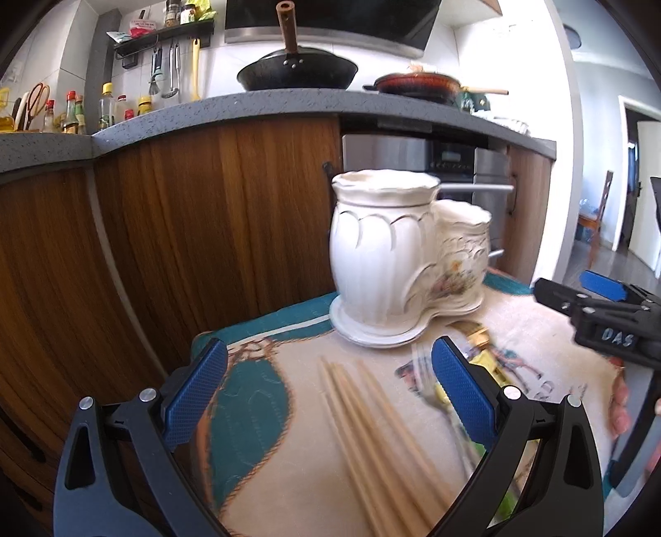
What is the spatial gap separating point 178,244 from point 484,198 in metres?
0.773

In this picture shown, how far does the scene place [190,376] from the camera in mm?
76

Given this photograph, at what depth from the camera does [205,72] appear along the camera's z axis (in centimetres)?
65.4

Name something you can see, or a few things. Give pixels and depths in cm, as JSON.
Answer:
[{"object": "white ceramic two-pot utensil holder", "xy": [397, 256], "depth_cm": 17.4}]

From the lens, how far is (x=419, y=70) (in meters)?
0.673

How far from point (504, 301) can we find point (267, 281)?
413mm

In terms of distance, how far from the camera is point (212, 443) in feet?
0.467

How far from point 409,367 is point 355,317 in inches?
2.69

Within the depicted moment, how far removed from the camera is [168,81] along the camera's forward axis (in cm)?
58.5

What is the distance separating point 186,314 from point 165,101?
782 mm

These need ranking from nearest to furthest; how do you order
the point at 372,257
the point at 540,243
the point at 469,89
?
1. the point at 372,257
2. the point at 469,89
3. the point at 540,243

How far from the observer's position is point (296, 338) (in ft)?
0.805

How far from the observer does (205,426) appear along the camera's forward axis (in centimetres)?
15.7

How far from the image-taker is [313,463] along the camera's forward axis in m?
0.133

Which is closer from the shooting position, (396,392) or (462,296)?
(396,392)

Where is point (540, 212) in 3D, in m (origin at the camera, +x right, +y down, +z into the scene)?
(0.924, -0.253, 0.793)

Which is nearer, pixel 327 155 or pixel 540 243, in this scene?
pixel 327 155

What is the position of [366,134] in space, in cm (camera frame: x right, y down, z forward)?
(7.5, -26.3, 43.8)
